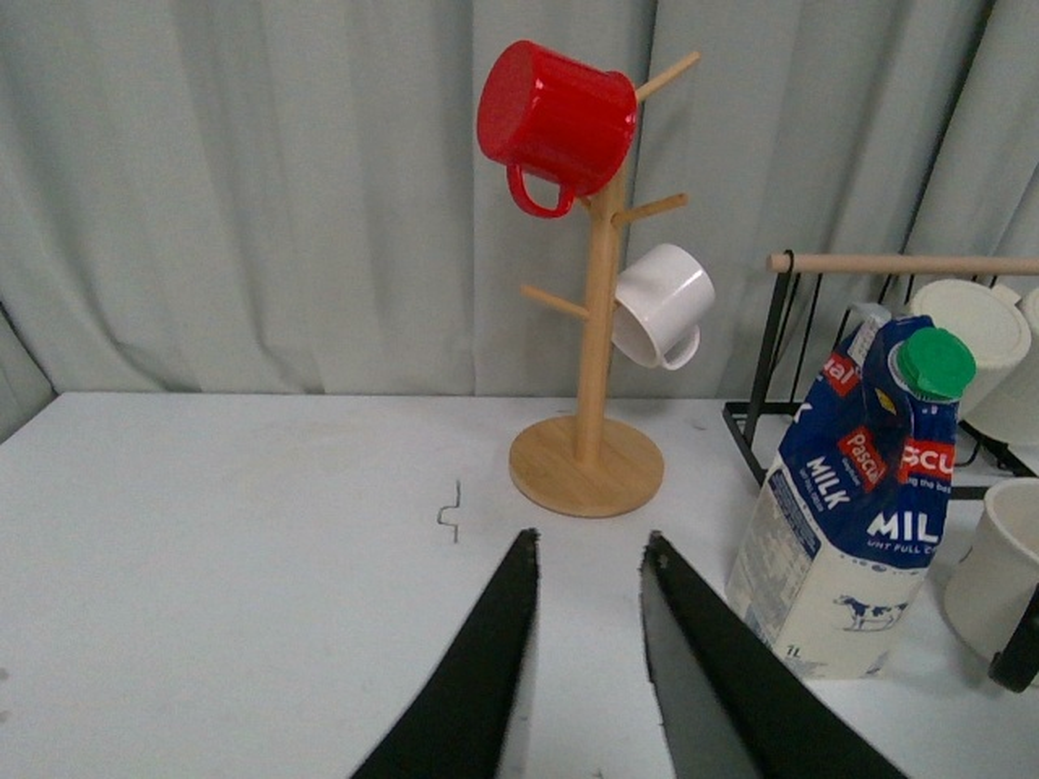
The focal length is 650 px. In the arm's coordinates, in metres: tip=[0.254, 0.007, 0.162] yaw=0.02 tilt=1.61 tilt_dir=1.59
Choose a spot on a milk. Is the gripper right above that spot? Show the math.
Milk: pixel (853, 520)
Spot straight below the gripper: below the picture
Error right in the picture: about 0.150 m
Error up in the picture: about 0.156 m
Picture right, in the arm's axes = (cos(yaw), sin(yaw)) = (cos(0.02), sin(0.02)) = (1.000, 0.020)
Picture up, in the arm's axes = (-sin(yaw), cos(yaw)) = (-0.020, 1.000)
Move = error right * picture right + error up * picture up = 0.150 * (1.000, 0.020) + 0.156 * (-0.020, 1.000) = (0.147, 0.159) m
Target = tip + move = (0.254, 0.007) + (0.147, 0.159) = (0.401, 0.166) m
Length of the move = sqrt(0.147^2 + 0.159^2) = 0.217 m
Lined up (within 0.02 m)? 0.217 >= 0.02, so no
